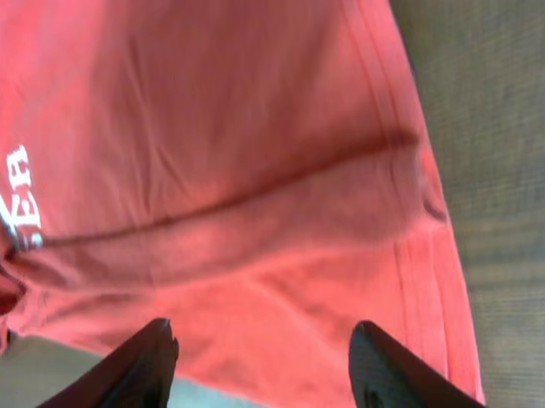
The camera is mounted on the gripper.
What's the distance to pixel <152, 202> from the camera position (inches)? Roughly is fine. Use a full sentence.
The range from the camera to pixel <152, 202> is 10 in.
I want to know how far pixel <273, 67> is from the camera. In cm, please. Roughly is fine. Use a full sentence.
Pixel <273, 67> is at a depth of 18 cm.
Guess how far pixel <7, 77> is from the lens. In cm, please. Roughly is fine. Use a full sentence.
Pixel <7, 77> is at a depth of 35 cm.
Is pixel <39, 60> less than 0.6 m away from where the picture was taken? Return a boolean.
true
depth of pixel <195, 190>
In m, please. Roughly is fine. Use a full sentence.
From the viewpoint of this photo, pixel <195, 190> is 0.22 m away.
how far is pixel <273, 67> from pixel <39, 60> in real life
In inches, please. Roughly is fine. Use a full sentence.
Pixel <39, 60> and pixel <273, 67> are 10 in apart.
